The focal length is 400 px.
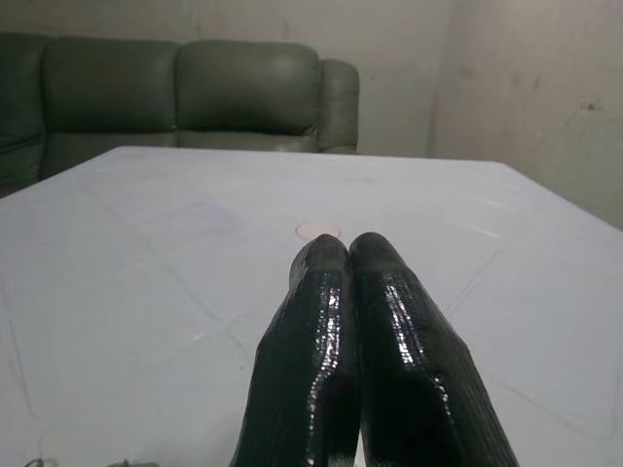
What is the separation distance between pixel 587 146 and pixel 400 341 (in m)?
0.92

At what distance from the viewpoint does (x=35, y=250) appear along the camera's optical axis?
0.34 m

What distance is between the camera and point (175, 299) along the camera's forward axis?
0.920 ft

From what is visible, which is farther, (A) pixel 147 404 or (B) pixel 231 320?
(B) pixel 231 320

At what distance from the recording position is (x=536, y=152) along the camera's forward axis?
3.020 ft

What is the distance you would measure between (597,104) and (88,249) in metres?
0.91

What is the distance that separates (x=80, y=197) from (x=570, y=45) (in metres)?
0.97

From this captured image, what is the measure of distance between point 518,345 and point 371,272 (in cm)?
22.1

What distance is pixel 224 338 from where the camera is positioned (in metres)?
0.24

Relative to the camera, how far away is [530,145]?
0.95 metres

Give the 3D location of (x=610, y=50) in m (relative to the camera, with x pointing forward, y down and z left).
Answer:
(0.756, -0.354, -0.579)

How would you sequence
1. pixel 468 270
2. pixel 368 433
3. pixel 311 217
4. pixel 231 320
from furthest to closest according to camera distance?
pixel 311 217 > pixel 468 270 > pixel 231 320 > pixel 368 433

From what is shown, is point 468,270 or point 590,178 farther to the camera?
point 590,178

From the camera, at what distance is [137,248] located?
1.158 feet

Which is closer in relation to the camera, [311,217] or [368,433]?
[368,433]

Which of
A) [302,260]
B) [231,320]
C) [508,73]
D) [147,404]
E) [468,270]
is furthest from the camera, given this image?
[508,73]

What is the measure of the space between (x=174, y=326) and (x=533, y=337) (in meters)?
0.23

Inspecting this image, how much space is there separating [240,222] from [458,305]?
23.3 centimetres

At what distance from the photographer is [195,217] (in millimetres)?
425

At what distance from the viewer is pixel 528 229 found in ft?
1.46

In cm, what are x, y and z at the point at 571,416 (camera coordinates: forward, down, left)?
(20.0, 9.3, -13.2)

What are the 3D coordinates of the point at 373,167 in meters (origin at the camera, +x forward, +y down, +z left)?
(0.808, -0.134, -0.128)

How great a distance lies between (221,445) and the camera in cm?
17.5
